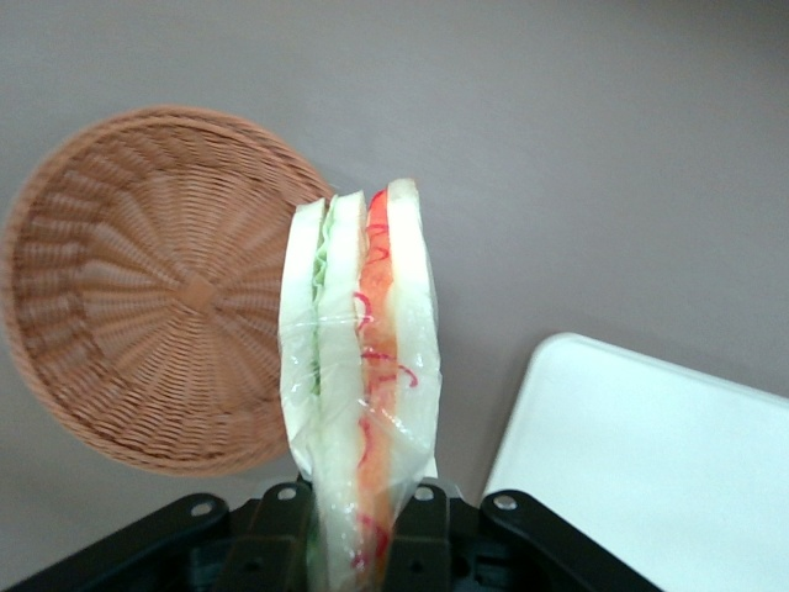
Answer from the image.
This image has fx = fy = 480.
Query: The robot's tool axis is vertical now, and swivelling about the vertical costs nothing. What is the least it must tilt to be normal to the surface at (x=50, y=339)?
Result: 60 deg.
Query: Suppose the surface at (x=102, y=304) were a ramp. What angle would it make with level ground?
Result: 2 deg.
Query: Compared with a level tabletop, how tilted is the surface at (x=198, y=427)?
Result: 60 deg.
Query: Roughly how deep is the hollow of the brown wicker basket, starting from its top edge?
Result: 0.04m.
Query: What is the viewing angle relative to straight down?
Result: 6 deg.
